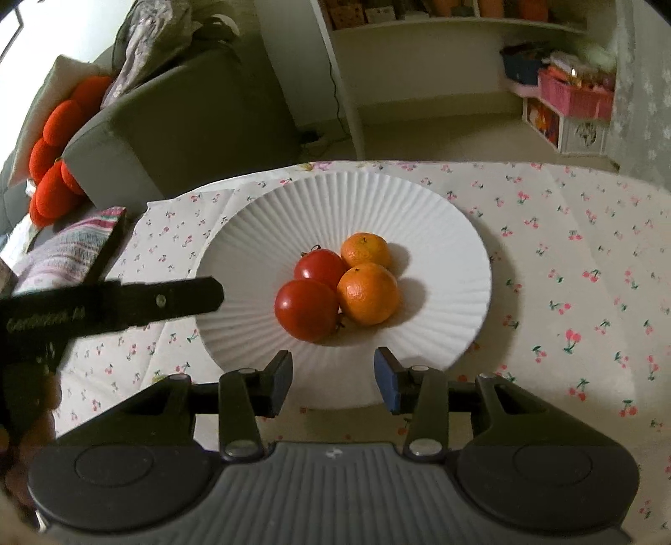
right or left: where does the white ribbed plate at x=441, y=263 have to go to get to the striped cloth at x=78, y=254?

Left.

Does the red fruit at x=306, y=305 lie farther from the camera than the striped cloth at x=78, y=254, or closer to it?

Closer.

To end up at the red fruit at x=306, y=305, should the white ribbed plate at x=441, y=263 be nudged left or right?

Left.

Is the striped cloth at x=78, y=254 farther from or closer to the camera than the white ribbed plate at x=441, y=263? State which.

Farther.

